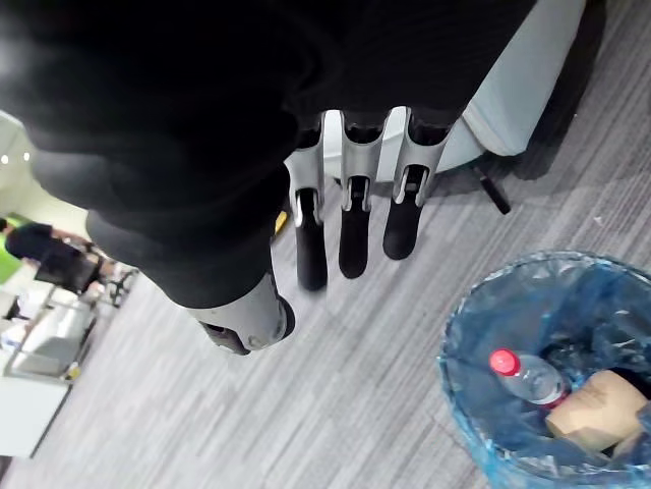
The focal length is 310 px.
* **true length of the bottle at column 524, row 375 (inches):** 4
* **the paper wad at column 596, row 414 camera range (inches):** 13
